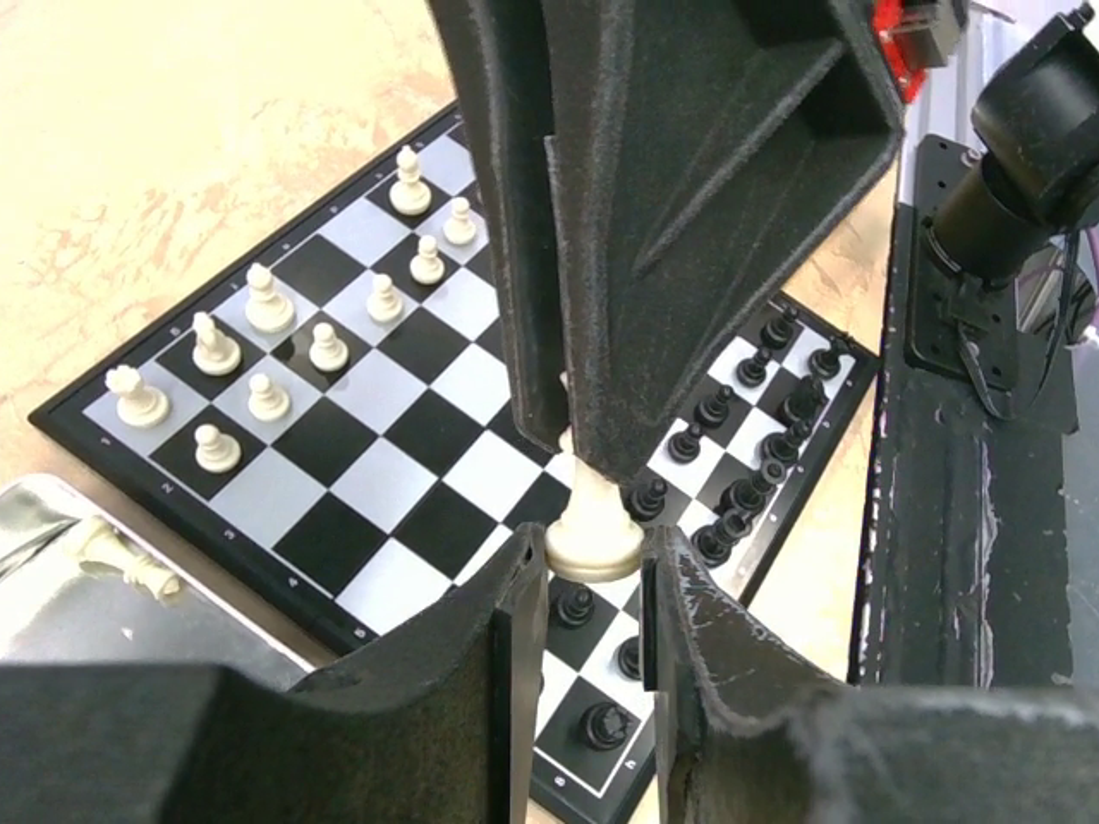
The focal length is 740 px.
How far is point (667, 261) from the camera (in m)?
0.121
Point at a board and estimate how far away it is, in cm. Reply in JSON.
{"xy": [383, 488], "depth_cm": 31.0}
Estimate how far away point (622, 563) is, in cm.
13.5
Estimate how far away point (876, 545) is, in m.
0.372
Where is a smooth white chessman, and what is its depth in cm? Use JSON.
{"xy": [139, 399], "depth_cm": 29.2}
